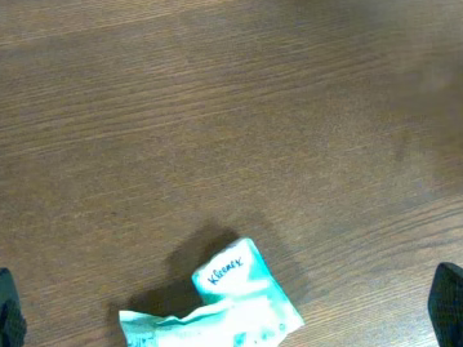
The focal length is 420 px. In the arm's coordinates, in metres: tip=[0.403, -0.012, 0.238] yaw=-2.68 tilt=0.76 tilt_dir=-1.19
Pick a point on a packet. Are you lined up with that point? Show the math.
Packet: pixel (232, 277)
Where the gripper would land if lowered straight down: (202, 276)
Offset right in the image ≈ 0.022 m
Offset up in the image ≈ -0.001 m
Image right, in the arm's axes = (cos(yaw), sin(yaw)) = (cos(-2.68), sin(-2.68)) = (-0.895, -0.445)
Image up, in the arm's axes = (-sin(yaw), cos(yaw)) = (0.445, -0.895)
Move = offset right * image right + offset up * image up = 0.022 * (-0.895, -0.445) + (-0.001) * (0.445, -0.895) = (-0.020, -0.009) m
Goal = tip + move = (0.403, -0.012) + (-0.020, -0.009) = (0.383, -0.021) m
Distance to move = sqrt((-0.020)^2 + (-0.009)^2) = 0.022 m
Lined up (within 0.02 m)? 0.022 >= 0.02, so no
